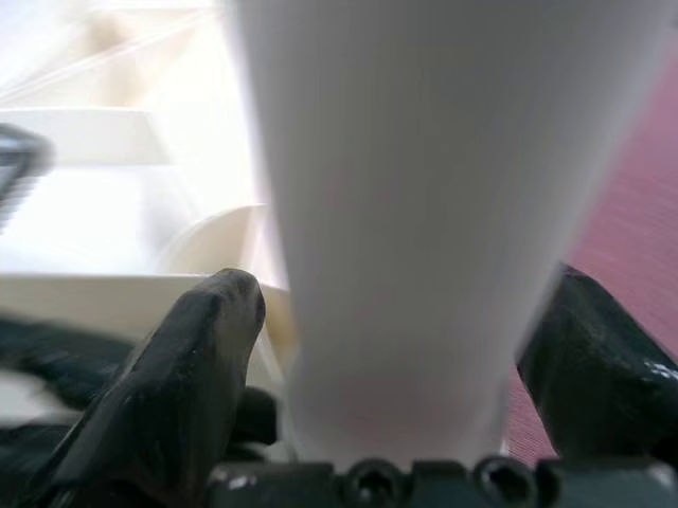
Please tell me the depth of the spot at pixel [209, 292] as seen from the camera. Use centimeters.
About 8.1 cm
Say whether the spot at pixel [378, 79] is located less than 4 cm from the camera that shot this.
No
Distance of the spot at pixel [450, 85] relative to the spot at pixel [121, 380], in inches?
About 2.7 in
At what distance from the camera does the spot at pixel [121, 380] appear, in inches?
About 2.4 in
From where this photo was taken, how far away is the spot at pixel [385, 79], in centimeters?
About 7.5 cm
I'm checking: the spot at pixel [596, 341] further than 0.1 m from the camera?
No
